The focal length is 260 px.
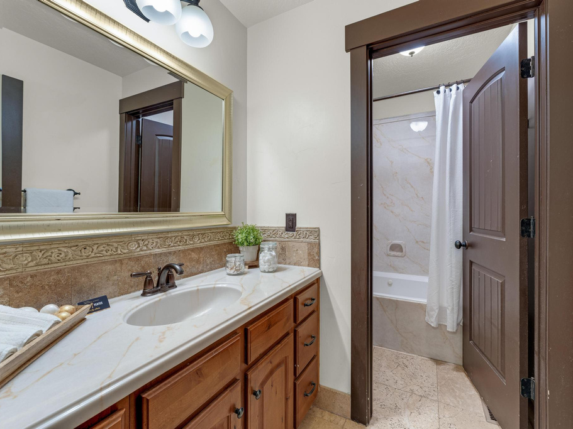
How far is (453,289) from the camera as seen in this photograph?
77.8 inches

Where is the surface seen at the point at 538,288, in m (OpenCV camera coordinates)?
(1.12, 0.33, 1.13)

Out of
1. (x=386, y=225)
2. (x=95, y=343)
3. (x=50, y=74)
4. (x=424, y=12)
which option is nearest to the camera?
(x=95, y=343)

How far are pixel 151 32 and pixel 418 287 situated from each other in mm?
2879

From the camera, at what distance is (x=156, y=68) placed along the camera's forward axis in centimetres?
124

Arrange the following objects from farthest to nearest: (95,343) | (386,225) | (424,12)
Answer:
(386,225) → (424,12) → (95,343)

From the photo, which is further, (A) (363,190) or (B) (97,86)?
(A) (363,190)

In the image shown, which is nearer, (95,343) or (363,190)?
(95,343)

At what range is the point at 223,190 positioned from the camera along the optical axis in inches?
64.1

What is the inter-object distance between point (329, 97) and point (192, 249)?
3.85 ft

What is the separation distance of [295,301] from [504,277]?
1116 mm

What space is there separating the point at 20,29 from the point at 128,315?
99cm

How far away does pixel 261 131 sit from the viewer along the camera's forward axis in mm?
1775

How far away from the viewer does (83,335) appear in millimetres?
734

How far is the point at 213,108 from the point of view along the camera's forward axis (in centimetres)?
156

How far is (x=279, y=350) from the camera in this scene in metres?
1.13

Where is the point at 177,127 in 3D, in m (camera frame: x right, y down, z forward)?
(-0.56, -0.45, 1.35)

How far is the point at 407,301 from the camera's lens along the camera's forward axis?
213 cm

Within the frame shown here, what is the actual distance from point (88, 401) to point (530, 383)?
1.73 m

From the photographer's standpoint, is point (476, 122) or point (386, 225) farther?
point (386, 225)

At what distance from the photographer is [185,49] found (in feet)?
4.53

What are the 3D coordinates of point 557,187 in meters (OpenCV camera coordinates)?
(1.14, -0.11, 1.06)

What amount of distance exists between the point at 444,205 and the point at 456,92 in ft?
3.23
